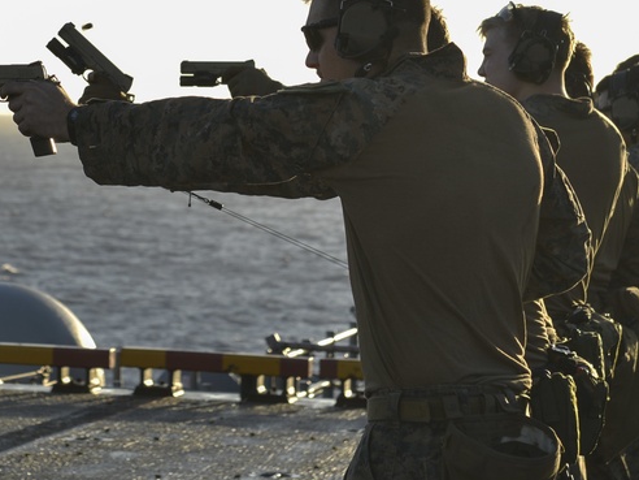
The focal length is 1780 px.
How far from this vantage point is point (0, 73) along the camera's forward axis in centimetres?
465

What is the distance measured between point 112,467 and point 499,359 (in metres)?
7.25

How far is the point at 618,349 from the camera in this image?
6488 mm

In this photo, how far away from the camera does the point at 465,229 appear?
4519 millimetres

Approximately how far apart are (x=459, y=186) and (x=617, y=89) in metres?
3.91

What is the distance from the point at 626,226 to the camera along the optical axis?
7181mm

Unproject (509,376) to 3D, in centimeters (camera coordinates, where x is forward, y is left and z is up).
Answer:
(467, -49, -35)

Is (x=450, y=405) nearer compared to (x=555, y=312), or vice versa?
(x=450, y=405)

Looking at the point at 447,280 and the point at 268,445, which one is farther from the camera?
the point at 268,445

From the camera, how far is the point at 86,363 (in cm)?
1462

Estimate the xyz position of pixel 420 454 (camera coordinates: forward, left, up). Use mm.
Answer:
(4528, -254, -542)

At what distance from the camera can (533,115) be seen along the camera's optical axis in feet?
22.0

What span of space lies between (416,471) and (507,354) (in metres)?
0.40

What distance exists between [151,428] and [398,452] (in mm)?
8760

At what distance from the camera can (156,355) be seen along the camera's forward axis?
1450 cm

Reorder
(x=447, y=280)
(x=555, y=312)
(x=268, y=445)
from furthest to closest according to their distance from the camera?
(x=268, y=445) > (x=555, y=312) > (x=447, y=280)

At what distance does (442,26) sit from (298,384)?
56.0 ft

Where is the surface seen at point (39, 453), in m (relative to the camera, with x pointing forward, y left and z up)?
(12.02, 1.90, -1.45)

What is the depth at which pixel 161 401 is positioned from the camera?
14443mm

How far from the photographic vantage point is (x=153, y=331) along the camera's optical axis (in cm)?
6893

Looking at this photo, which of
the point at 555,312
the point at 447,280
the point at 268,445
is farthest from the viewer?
the point at 268,445

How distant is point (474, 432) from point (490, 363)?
193 millimetres
